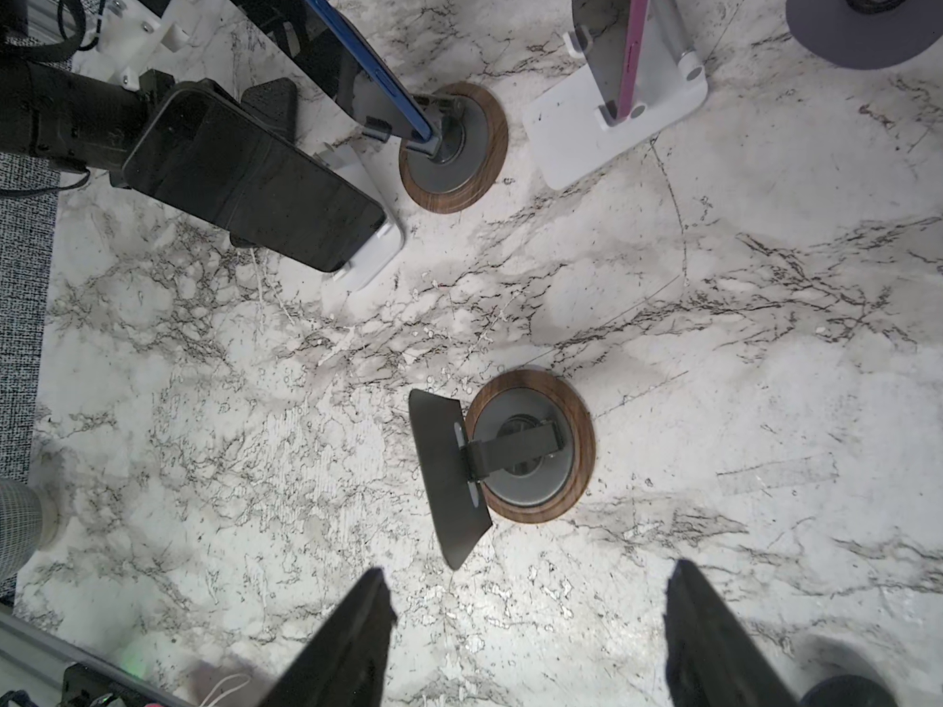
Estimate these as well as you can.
Q: To get the phone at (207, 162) out of the picture by the shortest sideways route, do I slide it left or right?
A) left B) right
A: A)
Q: Which way, left or right, is the wrong direction to pan the camera to centre the phone?
A) right B) left
A: A)
